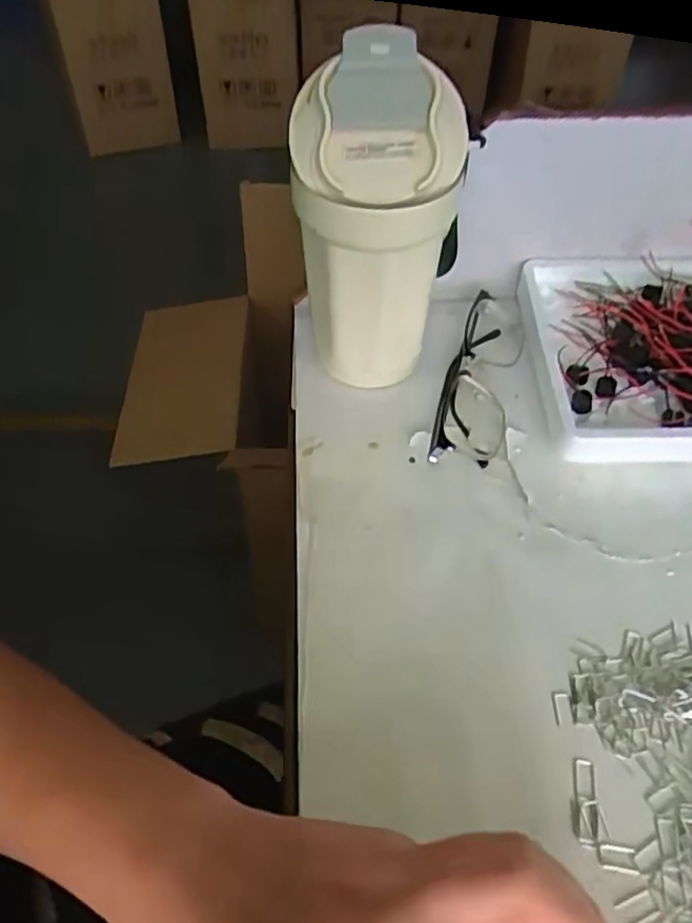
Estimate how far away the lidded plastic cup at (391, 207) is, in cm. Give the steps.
Edges: (379, 25), (379, 388)
Physical span ≈ 20.4 cm
Span in the image = 388 - 25 = 363 px
Focal length ≈ 700 px
Depth = focal length × physical span / span in the image = 700 × 20.4 / 363 = 39.3 cm
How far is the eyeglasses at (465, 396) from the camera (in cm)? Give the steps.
Edges: (480, 289), (442, 455)
Physical span ≈ 10.7 cm
Span in the image = √((480 - 442)² + (455 - 289)²) = 170 px
Depth = focal length × physical span / span in the image = 700 × 10.7 / 170 = 44.1 cm
